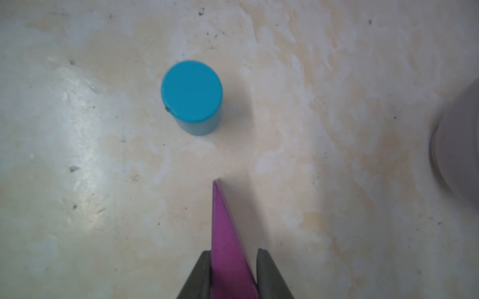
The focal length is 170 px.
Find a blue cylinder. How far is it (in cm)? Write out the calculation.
Position in the image: (192, 89)
Endpoints: (161, 94), (221, 100)
Apparent span = sqrt((221 - 161)**2 + (100 - 94)**2) = 60 px
True span ~ 2.9 cm
Depth = focal length * true span / apparent span = 170 * 2.9 / 60 = 8.2 cm
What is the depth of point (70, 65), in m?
0.105
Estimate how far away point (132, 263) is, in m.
0.104
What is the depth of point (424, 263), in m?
0.135
